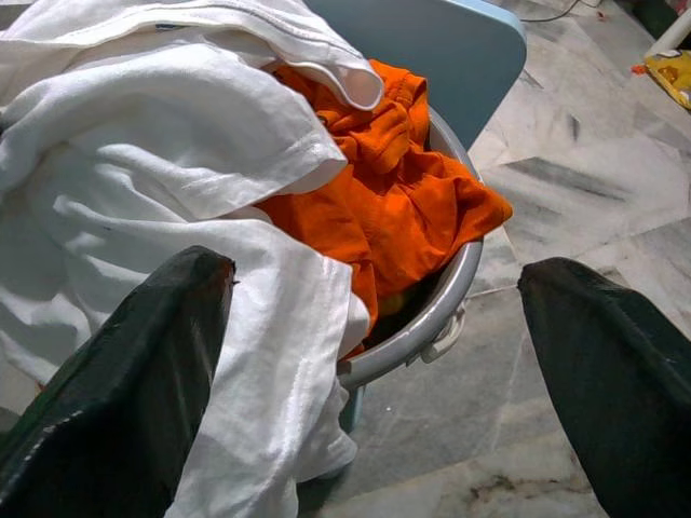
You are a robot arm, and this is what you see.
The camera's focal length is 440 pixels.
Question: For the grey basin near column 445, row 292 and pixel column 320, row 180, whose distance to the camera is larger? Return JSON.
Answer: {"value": "grey basin near column 445, row 292"}

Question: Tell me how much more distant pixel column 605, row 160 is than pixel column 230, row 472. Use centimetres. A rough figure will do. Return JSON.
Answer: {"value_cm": 101}

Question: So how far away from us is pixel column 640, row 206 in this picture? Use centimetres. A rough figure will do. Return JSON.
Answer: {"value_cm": 112}

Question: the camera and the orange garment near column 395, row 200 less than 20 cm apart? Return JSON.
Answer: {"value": false}

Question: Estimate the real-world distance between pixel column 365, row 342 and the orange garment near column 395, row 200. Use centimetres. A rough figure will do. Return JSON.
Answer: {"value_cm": 11}

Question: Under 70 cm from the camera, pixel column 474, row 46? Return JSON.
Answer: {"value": true}

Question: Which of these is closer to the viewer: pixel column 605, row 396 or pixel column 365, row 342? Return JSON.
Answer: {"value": "pixel column 605, row 396"}

